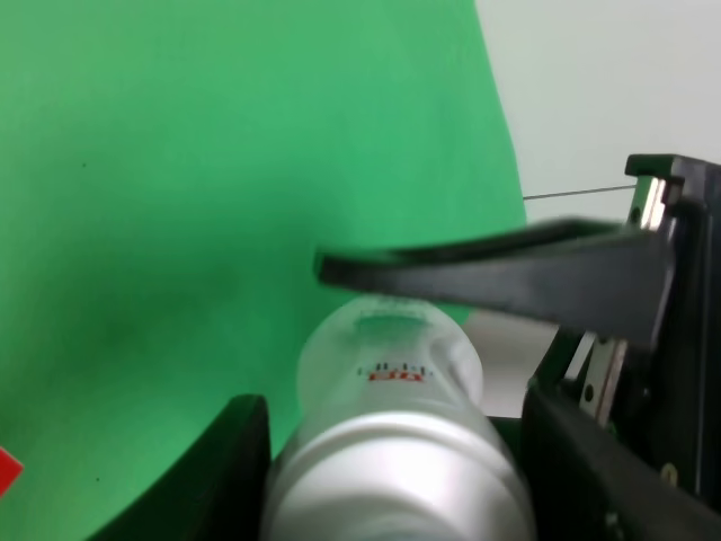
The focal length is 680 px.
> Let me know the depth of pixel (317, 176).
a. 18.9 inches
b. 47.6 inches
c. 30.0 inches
a.
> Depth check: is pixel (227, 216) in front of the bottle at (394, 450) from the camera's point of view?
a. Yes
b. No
b.
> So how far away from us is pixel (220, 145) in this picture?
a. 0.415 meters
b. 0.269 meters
a.
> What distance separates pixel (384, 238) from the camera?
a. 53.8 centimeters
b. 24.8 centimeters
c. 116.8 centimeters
a.
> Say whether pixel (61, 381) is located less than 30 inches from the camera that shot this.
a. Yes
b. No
a.
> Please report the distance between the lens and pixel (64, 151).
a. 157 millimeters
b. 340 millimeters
b.
